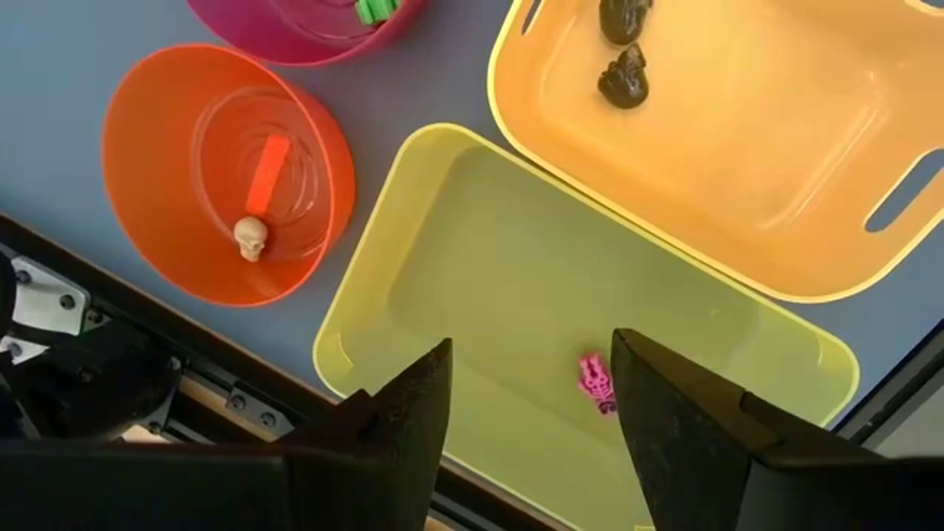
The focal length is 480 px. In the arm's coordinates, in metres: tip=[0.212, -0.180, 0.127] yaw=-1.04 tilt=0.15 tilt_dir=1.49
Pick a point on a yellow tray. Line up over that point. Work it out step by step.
Yellow tray: at (487, 266)
Going straight down, the gripper lands at: (530, 237)
Gap right in the image ≈ -0.022 m
Gap up in the image ≈ -0.016 m
Image right, in the arm's axes = (cos(yaw), sin(yaw)) = (cos(-1.04), sin(-1.04)) = (0.506, -0.862)
Image up, in the arm's axes = (-sin(yaw), cos(yaw)) = (0.862, 0.506)
Move = gap right × image right + gap up × image up = -0.022 × (0.506, -0.862) + (-0.016) × (0.862, 0.506) = (-0.025, 0.011) m
Target = tip + move = (0.212, -0.180) + (-0.025, 0.011) = (0.187, -0.169) m
Distance to move = √((-0.025)² + 0.011²) = 0.027 m
Lined up already (within 0.02 m)? 0.027 ≥ 0.02, so no
